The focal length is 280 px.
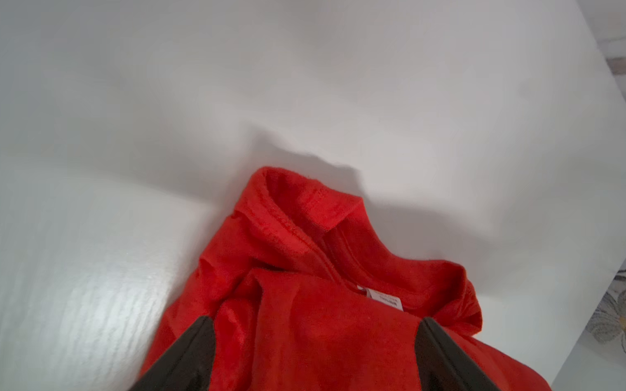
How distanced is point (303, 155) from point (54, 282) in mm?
111

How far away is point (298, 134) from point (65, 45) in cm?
8.9

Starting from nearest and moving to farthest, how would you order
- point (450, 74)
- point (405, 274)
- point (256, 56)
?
point (256, 56)
point (450, 74)
point (405, 274)

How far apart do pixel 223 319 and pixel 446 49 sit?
17.8 centimetres

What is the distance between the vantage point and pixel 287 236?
0.129 meters

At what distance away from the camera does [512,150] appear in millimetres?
223

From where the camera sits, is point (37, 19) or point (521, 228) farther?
point (521, 228)

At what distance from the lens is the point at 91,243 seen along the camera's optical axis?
10.6 centimetres

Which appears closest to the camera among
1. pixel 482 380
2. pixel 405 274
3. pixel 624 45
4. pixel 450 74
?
pixel 482 380

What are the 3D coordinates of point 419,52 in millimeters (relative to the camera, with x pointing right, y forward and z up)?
(59, 150, 74)

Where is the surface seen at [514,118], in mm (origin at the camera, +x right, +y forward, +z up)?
(154, 212, 56)

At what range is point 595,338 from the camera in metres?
0.523

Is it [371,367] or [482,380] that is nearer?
[482,380]

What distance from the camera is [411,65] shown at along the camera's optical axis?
150 mm

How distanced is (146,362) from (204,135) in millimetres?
105

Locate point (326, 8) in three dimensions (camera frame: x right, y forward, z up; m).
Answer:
(0.006, 0.118, 0.078)

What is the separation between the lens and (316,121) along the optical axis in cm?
13.4

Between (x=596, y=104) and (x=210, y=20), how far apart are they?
1.159 feet

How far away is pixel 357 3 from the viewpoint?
0.124 m

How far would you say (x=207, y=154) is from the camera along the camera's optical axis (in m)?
0.114

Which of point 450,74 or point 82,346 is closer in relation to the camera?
point 82,346

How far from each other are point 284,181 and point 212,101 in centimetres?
4.5

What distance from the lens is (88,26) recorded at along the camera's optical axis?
85 mm
